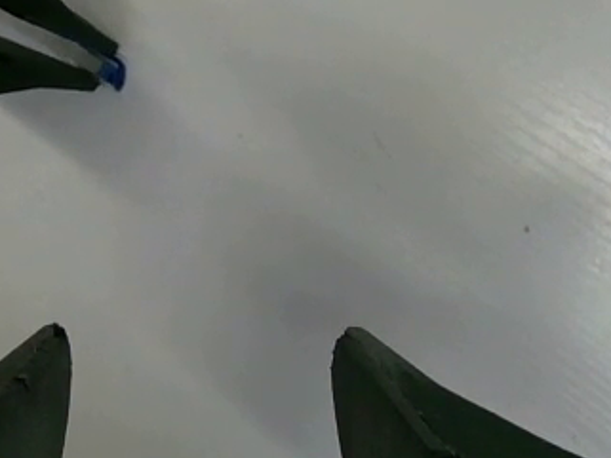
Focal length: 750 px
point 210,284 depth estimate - 322 millimetres
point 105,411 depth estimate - 339 millimetres
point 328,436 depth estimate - 308 millimetres
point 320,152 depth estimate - 305 millimetres
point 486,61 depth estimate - 285 millimetres
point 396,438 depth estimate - 101 millimetres
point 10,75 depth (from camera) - 272 millimetres
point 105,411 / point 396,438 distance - 266 millimetres
